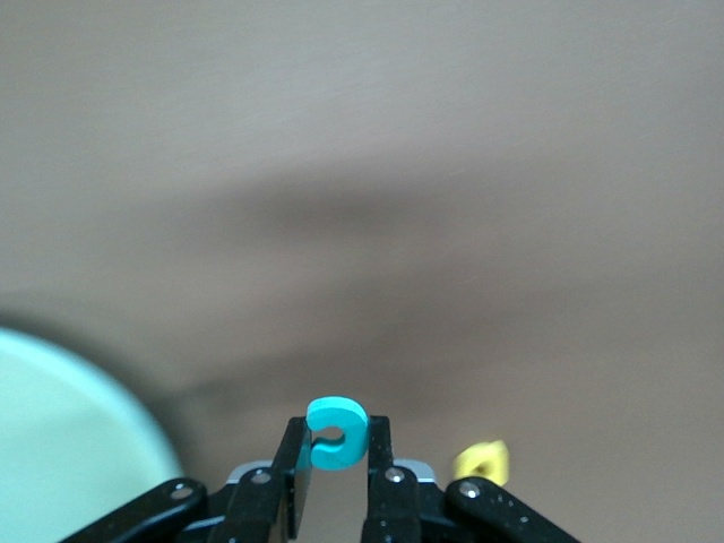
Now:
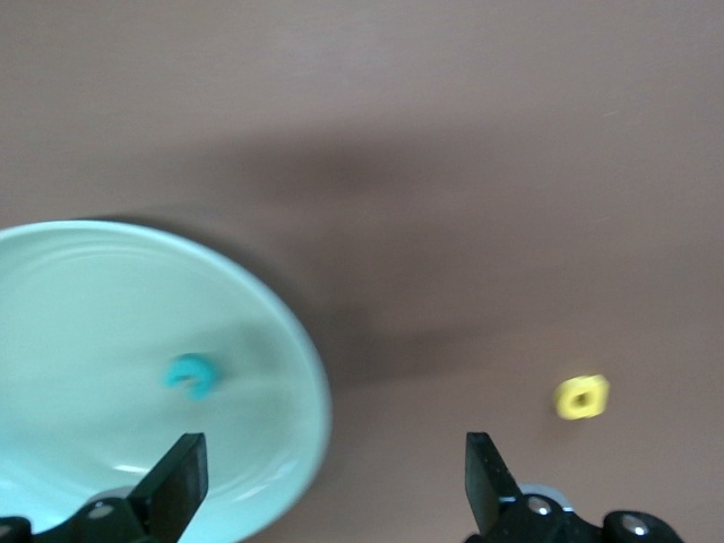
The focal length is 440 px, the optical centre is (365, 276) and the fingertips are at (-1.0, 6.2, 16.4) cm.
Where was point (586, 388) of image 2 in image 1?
[485, 457]
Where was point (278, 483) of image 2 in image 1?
out of view
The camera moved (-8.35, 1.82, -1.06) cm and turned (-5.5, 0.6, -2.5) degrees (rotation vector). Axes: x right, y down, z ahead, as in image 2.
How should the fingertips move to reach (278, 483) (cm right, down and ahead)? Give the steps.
In image 1: out of view, so can't triangulate
Depth ~ 24.0 cm
Right of the camera = (x - centre x) * depth / focal length = (278 - 365) * 24.0 / 440 = -4.7 cm
Down from the camera = (y - centre y) * depth / focal length = (483 - 276) * 24.0 / 440 = 11.3 cm
From the fingertips = (right, down, depth) - fingertips = (-4.7, 11.3, 24.0) - (-1.0, 6.2, 16.4) = (-3.7, 5.1, 7.6) cm
Is that point where the fingertips would close? no
